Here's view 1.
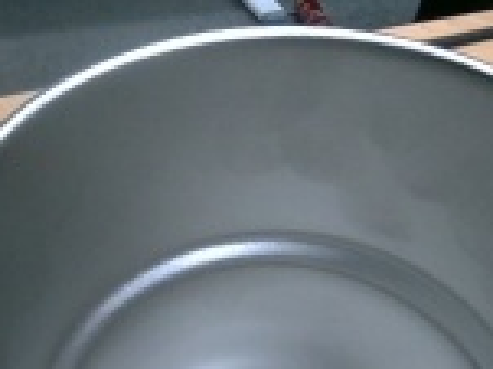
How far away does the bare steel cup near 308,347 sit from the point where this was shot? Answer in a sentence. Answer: The z-distance from the camera to the bare steel cup near 308,347 is 122 mm.
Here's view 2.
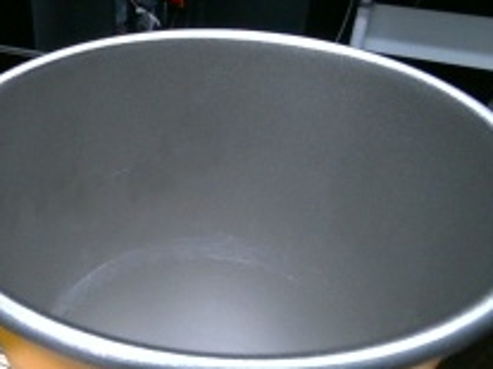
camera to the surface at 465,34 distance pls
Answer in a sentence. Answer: The estimated depth of the surface at 465,34 from the camera is 1663 mm.
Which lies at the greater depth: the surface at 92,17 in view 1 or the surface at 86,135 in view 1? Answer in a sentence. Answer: Between the surface at 92,17 in view 1 and the surface at 86,135 in view 1, the greater distance from the camera belongs to the surface at 92,17 in view 1.
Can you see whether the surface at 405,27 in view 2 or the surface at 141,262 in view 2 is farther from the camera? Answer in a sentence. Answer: Between the surface at 141,262 in view 2 and the surface at 405,27 in view 2, the one that lies farther from the camera is the surface at 405,27 in view 2.
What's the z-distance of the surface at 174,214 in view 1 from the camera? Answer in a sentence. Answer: The camera sees the surface at 174,214 in view 1 at a depth of 106 mm.
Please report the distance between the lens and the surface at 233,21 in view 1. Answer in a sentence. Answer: The surface at 233,21 in view 1 lies at roughly 1695 mm from the camera.
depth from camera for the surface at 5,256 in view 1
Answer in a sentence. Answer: Looking through the camera, the surface at 5,256 in view 1 is about 82 mm away.
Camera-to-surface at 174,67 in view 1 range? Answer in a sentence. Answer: The surface at 174,67 in view 1 appears at a camera distance of 96 mm.
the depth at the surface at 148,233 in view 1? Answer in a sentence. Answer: In camera coordinates, the surface at 148,233 in view 1 has a depth of 104 mm.
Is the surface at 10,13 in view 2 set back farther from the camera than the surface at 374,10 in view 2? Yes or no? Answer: No.
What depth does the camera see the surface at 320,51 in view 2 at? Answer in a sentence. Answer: The surface at 320,51 in view 2 appears at a camera distance of 101 mm.
